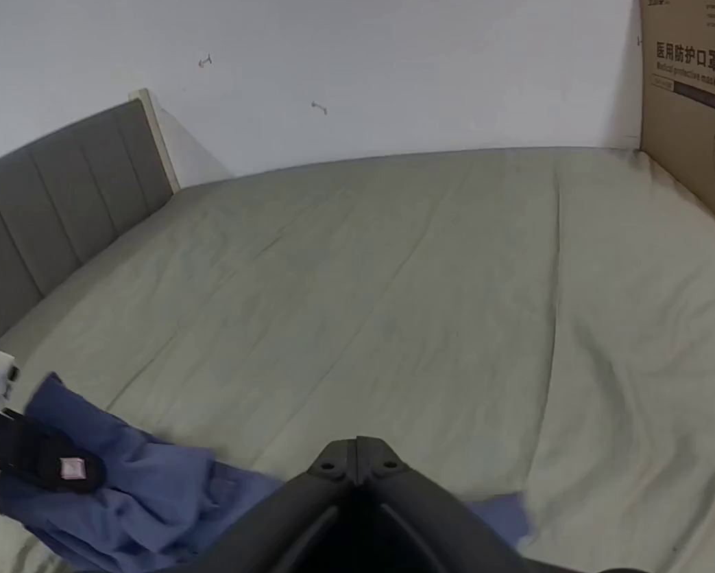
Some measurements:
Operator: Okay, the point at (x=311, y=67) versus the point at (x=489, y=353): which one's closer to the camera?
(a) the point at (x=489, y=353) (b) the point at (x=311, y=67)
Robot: (a)
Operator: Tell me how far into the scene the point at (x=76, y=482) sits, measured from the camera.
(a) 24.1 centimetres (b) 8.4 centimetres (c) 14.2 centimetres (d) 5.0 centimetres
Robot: (a)
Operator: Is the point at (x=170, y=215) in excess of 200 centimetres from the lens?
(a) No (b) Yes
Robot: (a)
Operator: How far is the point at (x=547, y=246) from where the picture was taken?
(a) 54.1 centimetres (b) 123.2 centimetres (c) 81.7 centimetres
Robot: (a)
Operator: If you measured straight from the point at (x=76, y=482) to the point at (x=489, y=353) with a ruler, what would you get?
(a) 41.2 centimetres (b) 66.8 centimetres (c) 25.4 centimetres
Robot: (a)
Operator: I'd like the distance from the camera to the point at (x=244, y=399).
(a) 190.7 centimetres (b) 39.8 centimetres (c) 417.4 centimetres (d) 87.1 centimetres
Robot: (b)
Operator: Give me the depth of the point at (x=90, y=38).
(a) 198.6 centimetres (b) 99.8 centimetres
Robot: (b)
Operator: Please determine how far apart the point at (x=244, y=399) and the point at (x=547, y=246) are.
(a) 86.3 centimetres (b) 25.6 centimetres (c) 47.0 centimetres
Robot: (c)
